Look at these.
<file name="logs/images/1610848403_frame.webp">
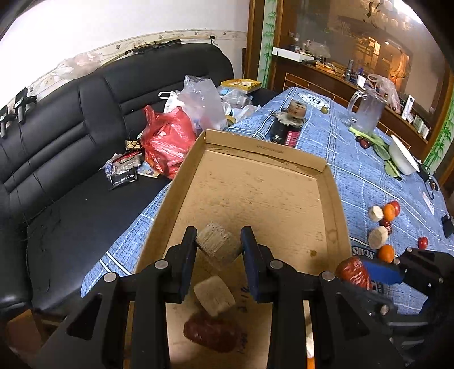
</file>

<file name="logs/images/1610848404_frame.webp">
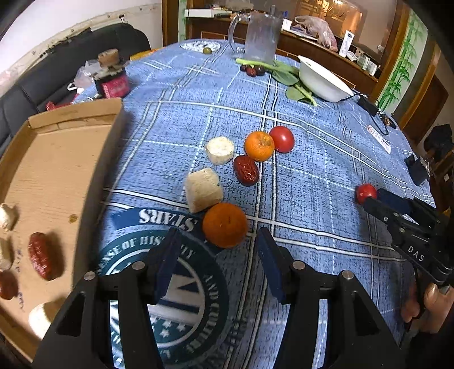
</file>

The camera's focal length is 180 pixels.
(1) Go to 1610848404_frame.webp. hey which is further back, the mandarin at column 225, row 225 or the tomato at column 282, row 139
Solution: The tomato
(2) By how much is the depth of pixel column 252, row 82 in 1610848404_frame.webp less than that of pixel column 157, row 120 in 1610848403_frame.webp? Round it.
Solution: 33 cm
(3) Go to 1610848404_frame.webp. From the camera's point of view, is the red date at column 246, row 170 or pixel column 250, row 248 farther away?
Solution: The red date at column 246, row 170
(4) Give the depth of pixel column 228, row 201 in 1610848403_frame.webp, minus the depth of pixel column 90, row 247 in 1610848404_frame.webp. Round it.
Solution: 10 cm
